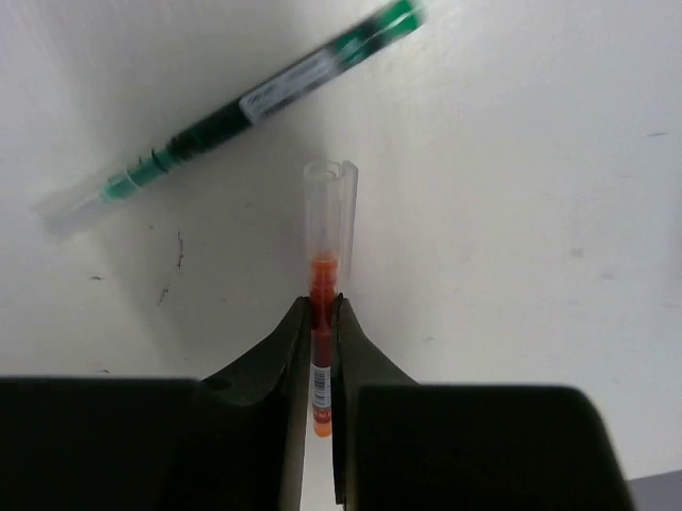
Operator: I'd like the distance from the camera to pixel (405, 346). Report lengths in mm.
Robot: That's 195 millimeters.
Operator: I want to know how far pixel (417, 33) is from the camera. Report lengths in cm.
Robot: About 12.7 centimeters.
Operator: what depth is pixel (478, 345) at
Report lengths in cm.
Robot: Maybe 19.8 centimeters.
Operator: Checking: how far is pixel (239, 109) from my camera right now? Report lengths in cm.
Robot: The depth is 12.9 centimeters.
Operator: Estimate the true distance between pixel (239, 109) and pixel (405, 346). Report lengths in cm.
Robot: That's roughly 12.5 centimeters.
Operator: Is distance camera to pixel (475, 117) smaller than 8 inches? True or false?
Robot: true
